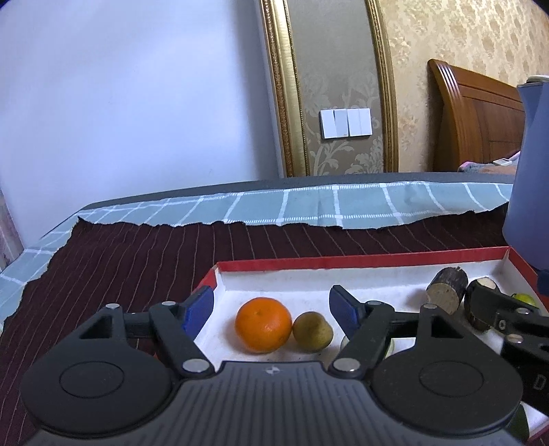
Which one is farther, camera-wise: the spot at [131, 388] or the spot at [437, 220]? Answer in a sentence.
=> My answer is the spot at [437, 220].
What depth would a depth sensor at the camera report for the spot at [102, 128] (cm)? Tell me briefly.
=> Close to 71 centimeters.
Please determine how far apart the spot at [437, 220] and the spot at [468, 220] are. Answer in cm. Tell me briefly.
=> Roughly 6 centimeters.
When you look at this photo, can you tell me which of the two, the spot at [468, 220] or the spot at [326, 121], is positioned farther away from the camera that took it? Answer in a sentence.
=> The farther one is the spot at [326, 121].
how far is the spot at [487, 156] from the spot at [131, 388] in real life
Answer in cm. Tell me briefly.
=> approx 121 centimeters
Now find how far the spot at [102, 128] is from the spot at [326, 121]. Answer in cm. Tell me briefly.
=> 76 centimeters
What distance separates the spot at [487, 156] from the camera (cm)? Tell me briefly.
=> Roughly 76 centimeters.
